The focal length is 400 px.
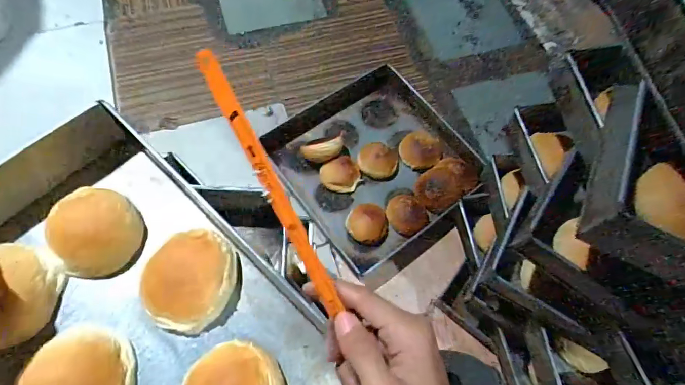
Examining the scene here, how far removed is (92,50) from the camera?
107.0 cm

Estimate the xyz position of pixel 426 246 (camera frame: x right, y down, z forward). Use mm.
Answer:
(191, 124, 908)

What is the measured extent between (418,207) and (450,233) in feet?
0.298

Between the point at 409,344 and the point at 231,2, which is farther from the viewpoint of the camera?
the point at 231,2

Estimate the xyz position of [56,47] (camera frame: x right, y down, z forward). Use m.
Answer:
(-0.754, -0.383, 1.052)

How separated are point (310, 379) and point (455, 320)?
0.513 metres

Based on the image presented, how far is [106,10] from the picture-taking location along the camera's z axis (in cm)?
118.3

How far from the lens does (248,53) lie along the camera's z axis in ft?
3.662

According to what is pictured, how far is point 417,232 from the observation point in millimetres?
914

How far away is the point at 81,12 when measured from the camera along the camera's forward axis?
3.891 ft

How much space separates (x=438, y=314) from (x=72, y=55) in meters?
1.125

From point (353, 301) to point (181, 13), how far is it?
1.191m

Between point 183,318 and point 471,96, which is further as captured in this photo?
point 471,96

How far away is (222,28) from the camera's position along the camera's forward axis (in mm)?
1158

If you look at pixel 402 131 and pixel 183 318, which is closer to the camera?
pixel 183 318

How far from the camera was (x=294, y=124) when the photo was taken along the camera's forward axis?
0.987 metres

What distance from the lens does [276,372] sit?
396 mm

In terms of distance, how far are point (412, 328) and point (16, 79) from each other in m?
1.227

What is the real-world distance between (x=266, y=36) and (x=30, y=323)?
94.9cm

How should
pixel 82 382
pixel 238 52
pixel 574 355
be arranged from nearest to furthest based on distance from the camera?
pixel 82 382 < pixel 574 355 < pixel 238 52

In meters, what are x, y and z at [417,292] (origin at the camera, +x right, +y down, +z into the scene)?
(0.169, 0.225, 0.900)

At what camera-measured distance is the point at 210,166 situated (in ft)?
3.146

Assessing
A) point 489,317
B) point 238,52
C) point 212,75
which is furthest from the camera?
point 238,52
